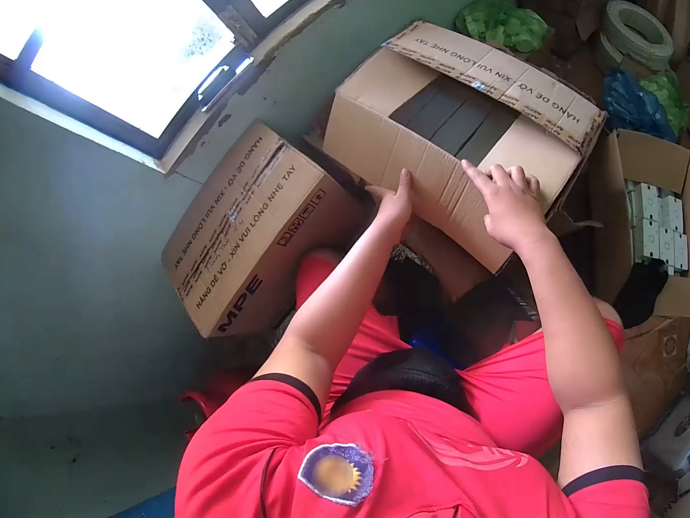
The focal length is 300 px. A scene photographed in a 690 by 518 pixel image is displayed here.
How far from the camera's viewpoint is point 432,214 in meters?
0.549

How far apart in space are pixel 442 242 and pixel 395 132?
0.277 m

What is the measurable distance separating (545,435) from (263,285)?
24.65 inches

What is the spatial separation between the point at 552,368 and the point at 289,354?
1.116 feet

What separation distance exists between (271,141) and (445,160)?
15.55 inches

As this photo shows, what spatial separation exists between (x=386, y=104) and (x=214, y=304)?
1.851 ft

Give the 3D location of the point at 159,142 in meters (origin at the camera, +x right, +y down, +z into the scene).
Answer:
(-0.477, -0.290, 0.619)

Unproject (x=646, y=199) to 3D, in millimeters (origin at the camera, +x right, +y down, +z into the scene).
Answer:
(787, -168, 483)

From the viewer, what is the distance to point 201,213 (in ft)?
2.323

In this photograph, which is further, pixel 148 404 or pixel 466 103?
pixel 148 404

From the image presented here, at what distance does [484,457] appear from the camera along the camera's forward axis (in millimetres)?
235

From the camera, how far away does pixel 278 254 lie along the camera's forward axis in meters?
0.641

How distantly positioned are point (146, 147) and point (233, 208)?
293 mm

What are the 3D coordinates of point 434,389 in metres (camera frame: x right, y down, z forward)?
(0.130, 0.197, 0.409)

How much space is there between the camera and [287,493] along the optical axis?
16.1 centimetres

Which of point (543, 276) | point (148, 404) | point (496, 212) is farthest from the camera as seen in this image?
point (148, 404)

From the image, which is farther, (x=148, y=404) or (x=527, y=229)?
(x=148, y=404)

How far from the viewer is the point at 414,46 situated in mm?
515

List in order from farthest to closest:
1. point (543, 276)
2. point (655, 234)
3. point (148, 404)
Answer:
1. point (148, 404)
2. point (655, 234)
3. point (543, 276)

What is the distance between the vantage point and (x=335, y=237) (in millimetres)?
693

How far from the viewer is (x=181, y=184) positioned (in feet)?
2.150

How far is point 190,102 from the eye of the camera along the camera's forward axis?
59.3cm

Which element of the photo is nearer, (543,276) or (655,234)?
(543,276)
